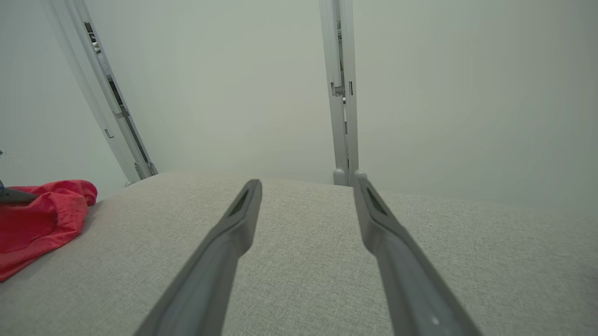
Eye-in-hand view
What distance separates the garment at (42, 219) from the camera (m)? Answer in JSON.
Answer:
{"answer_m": 0.372}
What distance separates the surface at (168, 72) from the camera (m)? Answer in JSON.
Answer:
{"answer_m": 0.891}
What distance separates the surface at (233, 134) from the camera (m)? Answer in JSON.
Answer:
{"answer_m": 0.885}
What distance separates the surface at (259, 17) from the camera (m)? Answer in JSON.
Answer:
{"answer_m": 0.649}
